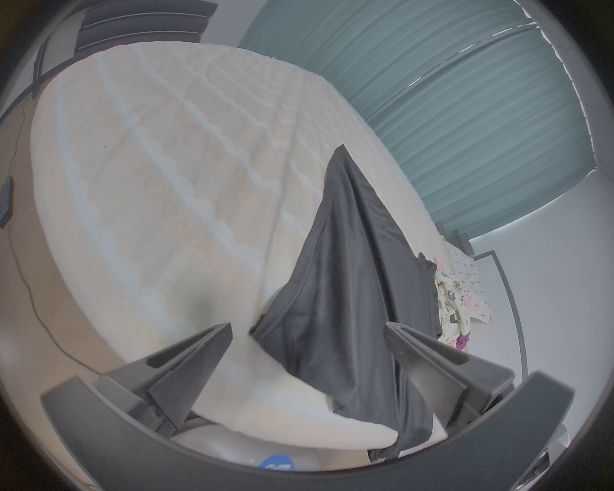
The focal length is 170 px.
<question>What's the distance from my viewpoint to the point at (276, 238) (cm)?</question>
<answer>16.8 cm</answer>
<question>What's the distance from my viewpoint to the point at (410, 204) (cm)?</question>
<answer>71.4 cm</answer>
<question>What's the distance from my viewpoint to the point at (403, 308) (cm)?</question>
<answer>28.4 cm</answer>
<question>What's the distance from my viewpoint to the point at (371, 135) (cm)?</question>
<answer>82.5 cm</answer>
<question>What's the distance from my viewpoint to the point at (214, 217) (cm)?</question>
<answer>13.2 cm</answer>
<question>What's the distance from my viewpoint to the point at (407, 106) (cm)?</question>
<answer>97.7 cm</answer>
